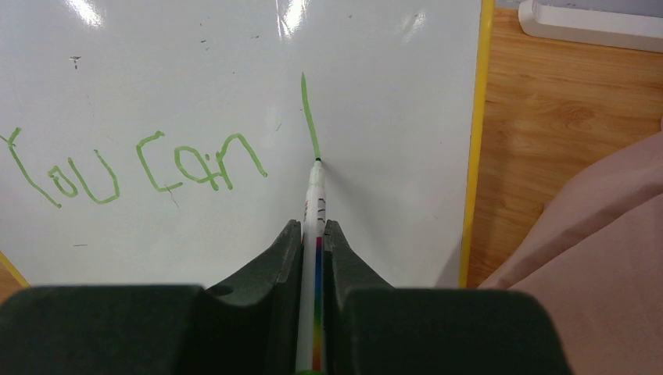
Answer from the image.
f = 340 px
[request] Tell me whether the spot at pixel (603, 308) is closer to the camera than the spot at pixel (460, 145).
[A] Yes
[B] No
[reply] [A] Yes
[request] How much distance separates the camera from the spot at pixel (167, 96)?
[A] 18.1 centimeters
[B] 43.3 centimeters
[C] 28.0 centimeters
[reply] [A] 18.1 centimeters
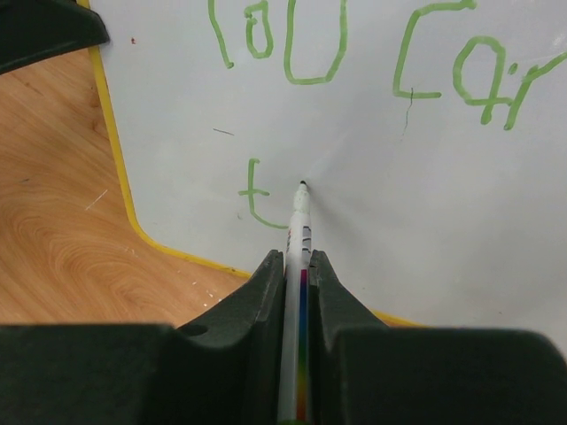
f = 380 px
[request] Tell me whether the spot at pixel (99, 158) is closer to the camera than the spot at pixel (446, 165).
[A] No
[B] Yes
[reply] [A] No
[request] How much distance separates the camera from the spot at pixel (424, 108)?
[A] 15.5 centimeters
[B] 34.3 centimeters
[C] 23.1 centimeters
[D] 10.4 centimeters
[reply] [A] 15.5 centimeters
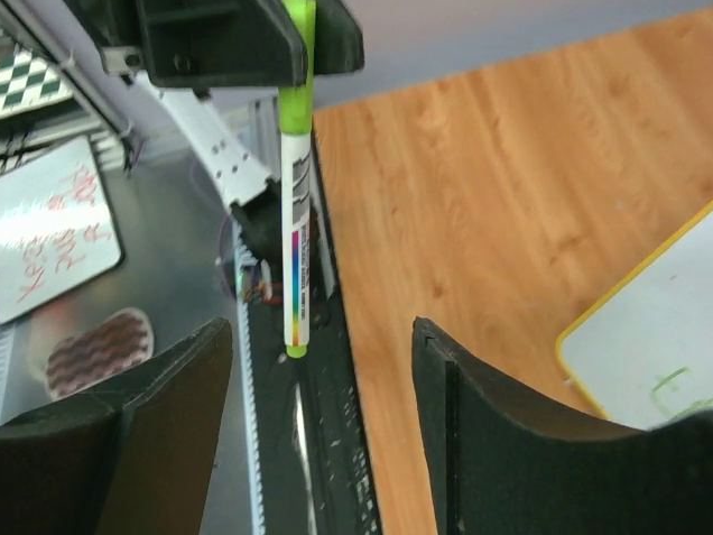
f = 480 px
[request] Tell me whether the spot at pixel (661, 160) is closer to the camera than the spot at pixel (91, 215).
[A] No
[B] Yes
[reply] [B] Yes
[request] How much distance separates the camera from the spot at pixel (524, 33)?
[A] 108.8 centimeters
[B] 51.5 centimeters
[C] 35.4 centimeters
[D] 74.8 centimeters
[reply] [D] 74.8 centimeters
